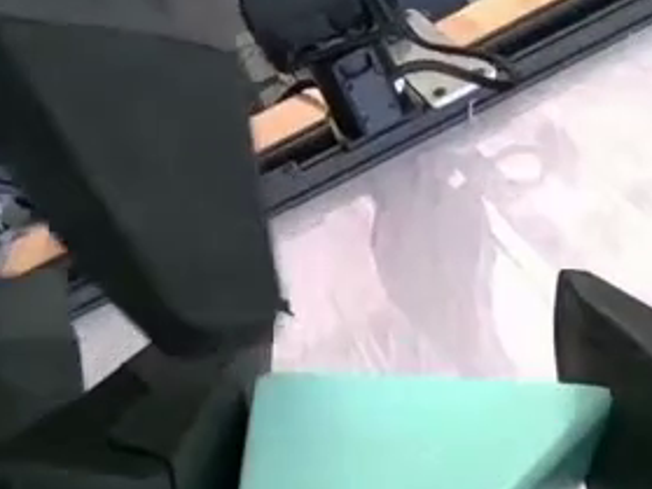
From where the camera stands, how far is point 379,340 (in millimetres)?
396

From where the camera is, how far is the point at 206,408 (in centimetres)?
6.9

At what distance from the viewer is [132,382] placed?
7.2 centimetres

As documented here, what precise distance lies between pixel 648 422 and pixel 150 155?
0.184ft

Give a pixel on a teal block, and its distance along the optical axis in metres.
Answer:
(398,480), 0.074 metres

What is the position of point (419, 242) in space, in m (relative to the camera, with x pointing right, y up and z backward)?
(0.054, 0.002, -0.444)

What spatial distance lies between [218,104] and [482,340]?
0.30 meters

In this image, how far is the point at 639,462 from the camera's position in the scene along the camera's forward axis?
8.0 centimetres

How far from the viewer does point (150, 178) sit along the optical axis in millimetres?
72

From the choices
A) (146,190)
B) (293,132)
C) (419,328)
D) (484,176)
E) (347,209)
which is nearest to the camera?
(146,190)

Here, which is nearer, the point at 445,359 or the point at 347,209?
the point at 445,359

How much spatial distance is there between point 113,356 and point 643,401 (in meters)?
0.45

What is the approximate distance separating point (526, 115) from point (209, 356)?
1.490 feet

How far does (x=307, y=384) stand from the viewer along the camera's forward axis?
0.270 feet

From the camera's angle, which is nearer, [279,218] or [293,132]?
[279,218]

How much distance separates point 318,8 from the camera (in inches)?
17.48

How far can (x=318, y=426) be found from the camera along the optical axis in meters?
0.08

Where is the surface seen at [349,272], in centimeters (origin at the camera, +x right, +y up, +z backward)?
(1.4, -1.6, -45.1)
